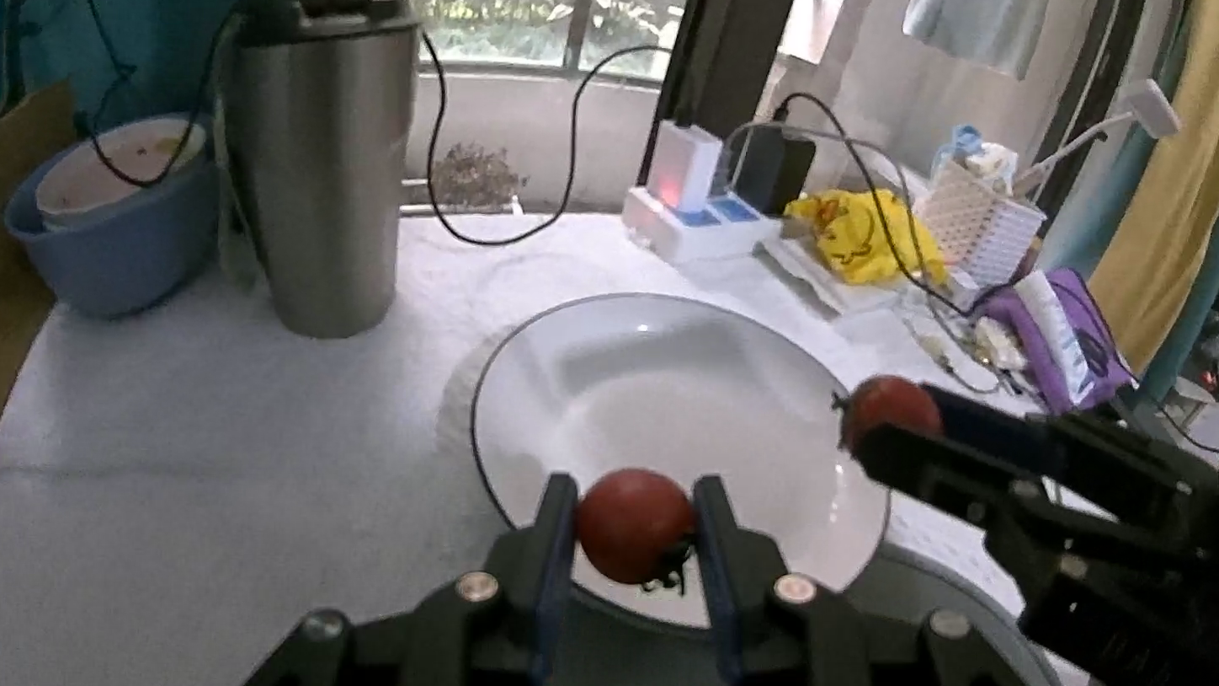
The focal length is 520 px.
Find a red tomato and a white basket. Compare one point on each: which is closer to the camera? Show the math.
Red tomato: pixel (632, 517), depth ≈ 10.6 cm
White basket: pixel (982, 231), depth ≈ 37.7 cm
Depths: 10.6 < 37.7
Closer to the camera: red tomato
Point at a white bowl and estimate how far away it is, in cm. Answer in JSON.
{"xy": [678, 387], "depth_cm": 25.4}
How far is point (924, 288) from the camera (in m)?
0.342
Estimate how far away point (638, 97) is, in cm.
46.8
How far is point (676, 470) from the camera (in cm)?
21.7
